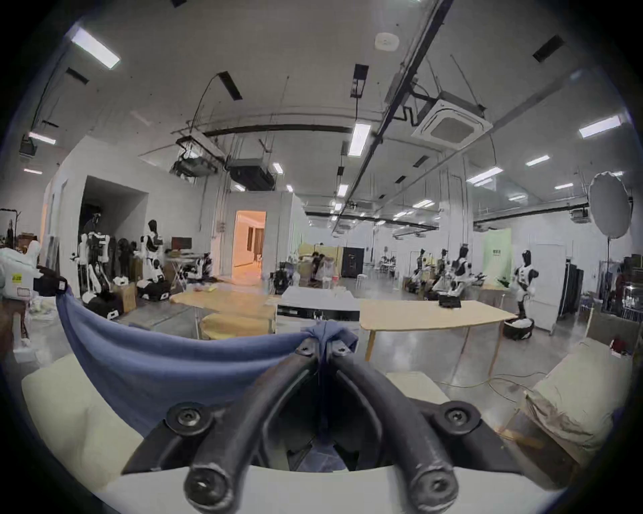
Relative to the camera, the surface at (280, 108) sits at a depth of 3824 mm.
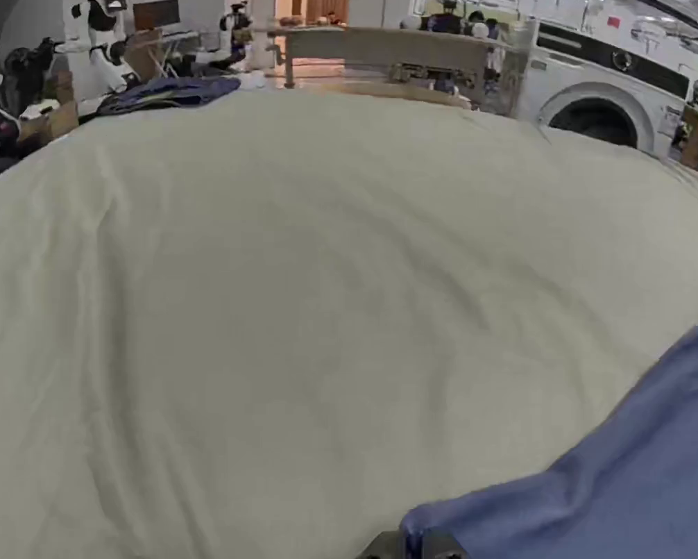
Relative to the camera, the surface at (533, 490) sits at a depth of 135 mm.
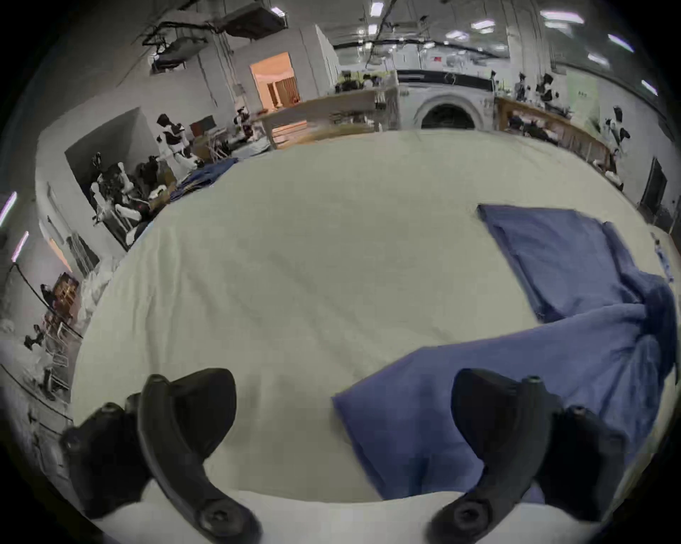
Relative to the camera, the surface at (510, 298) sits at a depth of 143 mm.
